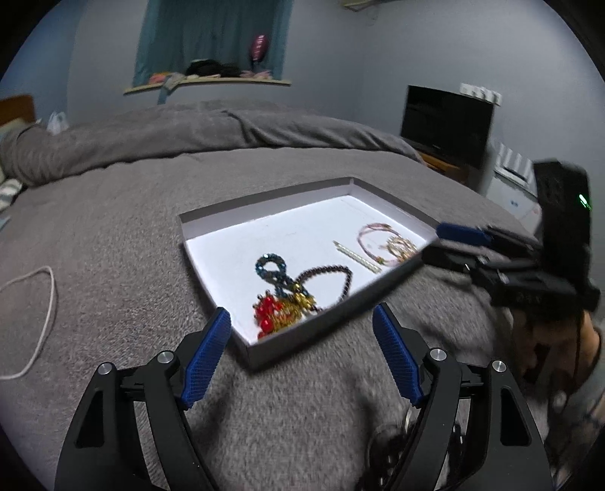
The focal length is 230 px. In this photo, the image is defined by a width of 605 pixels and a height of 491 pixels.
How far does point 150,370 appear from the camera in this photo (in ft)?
0.20

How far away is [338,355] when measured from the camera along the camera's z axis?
0.517 ft

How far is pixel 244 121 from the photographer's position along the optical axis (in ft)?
2.08

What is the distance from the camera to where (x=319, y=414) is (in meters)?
0.12

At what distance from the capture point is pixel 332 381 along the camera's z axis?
14.0cm

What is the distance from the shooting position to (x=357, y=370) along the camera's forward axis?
147 mm

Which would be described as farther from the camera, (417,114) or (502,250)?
(417,114)

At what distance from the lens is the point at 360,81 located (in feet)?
6.48

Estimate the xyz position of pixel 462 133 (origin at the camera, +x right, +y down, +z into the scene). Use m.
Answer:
(1.007, -0.732, 1.080)

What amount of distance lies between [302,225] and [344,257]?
0.08m

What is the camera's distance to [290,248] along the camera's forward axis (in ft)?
0.87

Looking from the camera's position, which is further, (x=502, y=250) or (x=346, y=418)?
(x=502, y=250)

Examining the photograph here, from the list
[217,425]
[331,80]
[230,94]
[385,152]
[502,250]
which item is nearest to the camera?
[217,425]

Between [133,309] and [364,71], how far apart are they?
2704mm

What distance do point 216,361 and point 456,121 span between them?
167.5 centimetres

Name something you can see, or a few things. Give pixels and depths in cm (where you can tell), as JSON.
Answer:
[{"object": "white floor", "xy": [303, 234], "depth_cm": 29.0}, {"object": "pearl hair pin", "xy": [357, 257], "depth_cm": 25.9}, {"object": "white cable", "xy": [46, 323]}, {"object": "dark screen", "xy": [446, 125], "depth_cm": 116.0}, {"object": "dark bead bracelet", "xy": [329, 272]}]

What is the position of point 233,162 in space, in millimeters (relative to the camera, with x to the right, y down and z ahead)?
(-170, -214, 529)

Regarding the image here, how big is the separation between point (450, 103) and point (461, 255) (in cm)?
158.0
